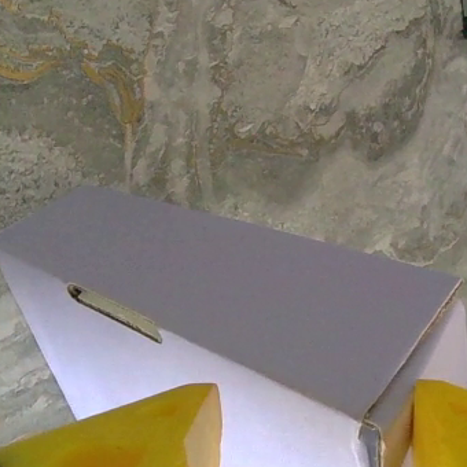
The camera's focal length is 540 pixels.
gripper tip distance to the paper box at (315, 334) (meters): 0.016
